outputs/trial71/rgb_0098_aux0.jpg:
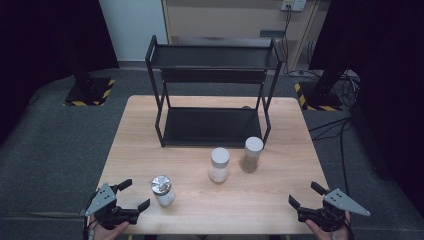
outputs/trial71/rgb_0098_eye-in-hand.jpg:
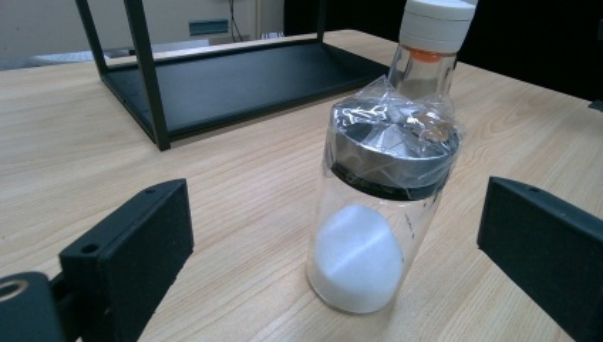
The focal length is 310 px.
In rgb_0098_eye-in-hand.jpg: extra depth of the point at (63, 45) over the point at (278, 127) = 895mm.
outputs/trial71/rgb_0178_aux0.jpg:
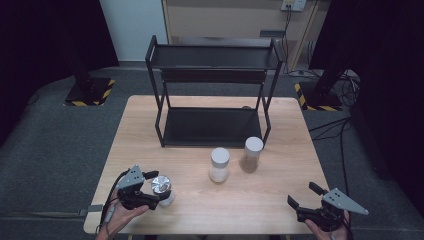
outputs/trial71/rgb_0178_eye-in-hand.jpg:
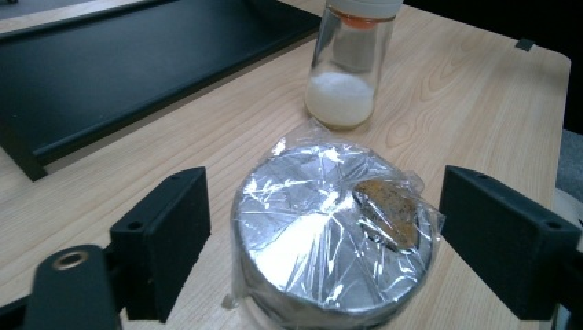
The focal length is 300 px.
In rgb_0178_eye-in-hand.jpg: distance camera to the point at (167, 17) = 418mm.
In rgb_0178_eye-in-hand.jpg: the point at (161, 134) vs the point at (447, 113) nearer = The point at (161, 134).
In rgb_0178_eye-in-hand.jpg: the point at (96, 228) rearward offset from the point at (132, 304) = 132mm.
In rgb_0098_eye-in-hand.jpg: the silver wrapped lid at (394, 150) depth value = 129mm.
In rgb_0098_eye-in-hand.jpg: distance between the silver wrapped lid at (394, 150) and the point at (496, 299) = 143mm.
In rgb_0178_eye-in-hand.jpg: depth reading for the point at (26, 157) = 206mm.
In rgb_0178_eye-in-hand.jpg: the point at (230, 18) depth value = 438mm.
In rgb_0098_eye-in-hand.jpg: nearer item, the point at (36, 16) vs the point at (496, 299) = The point at (496, 299).
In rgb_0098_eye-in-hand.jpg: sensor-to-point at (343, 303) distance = 179mm.
